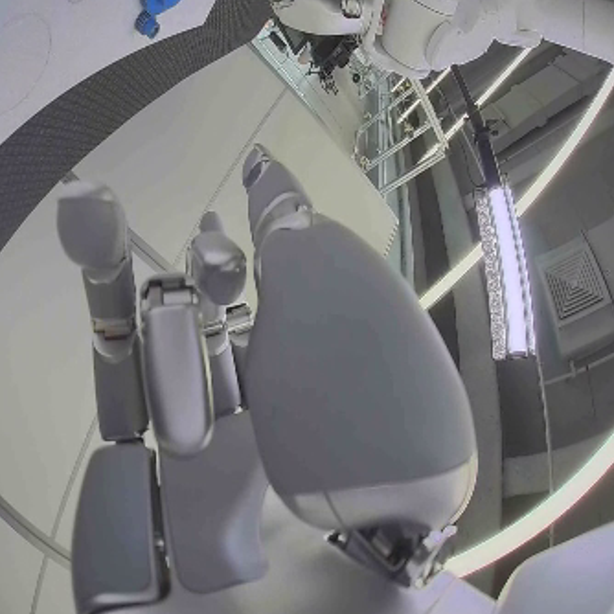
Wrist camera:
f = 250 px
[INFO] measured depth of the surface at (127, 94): 24.4 centimetres
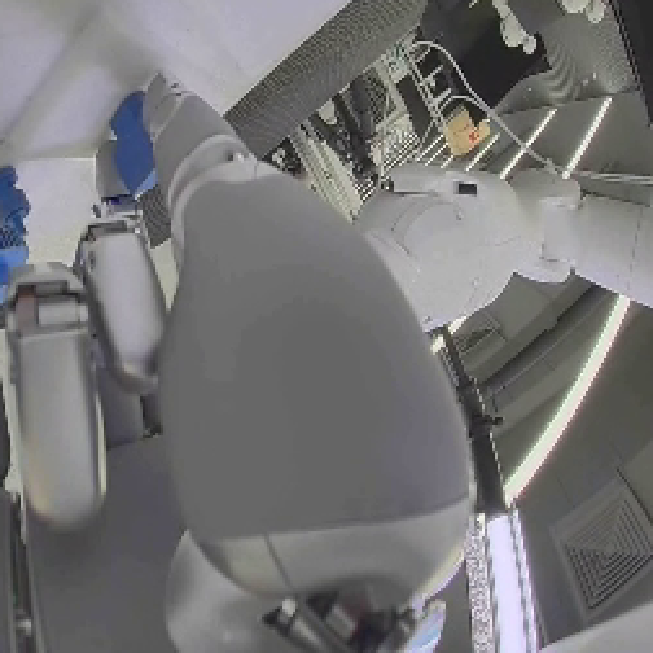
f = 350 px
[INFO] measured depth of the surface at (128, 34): 8.0 centimetres
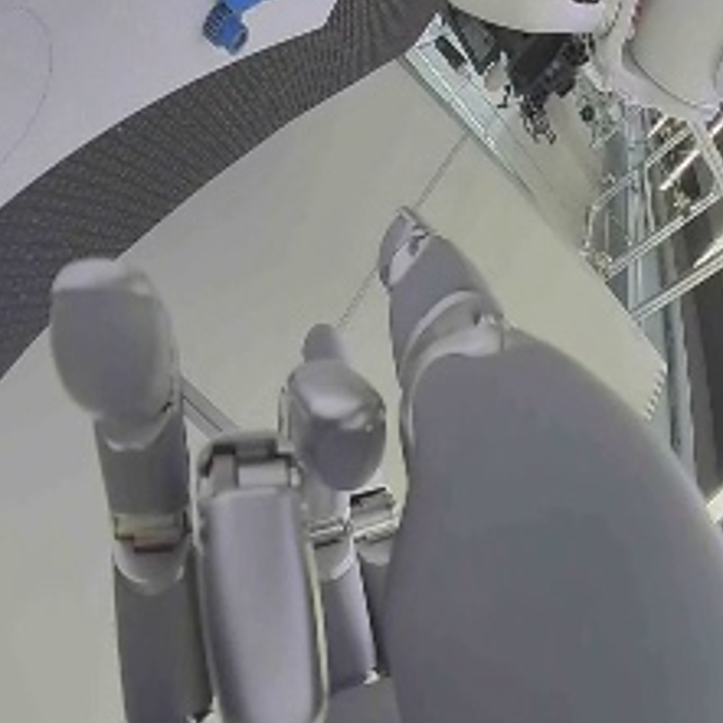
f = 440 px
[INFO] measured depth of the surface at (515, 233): 141.8 centimetres
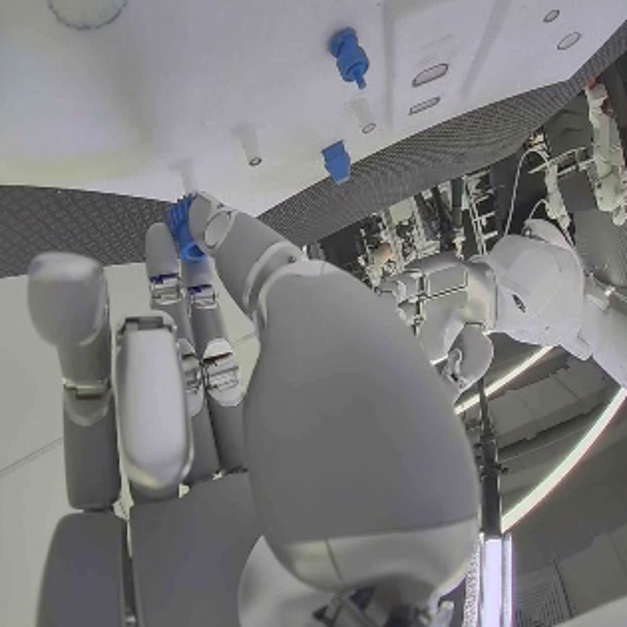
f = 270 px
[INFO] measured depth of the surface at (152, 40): 6.3 centimetres
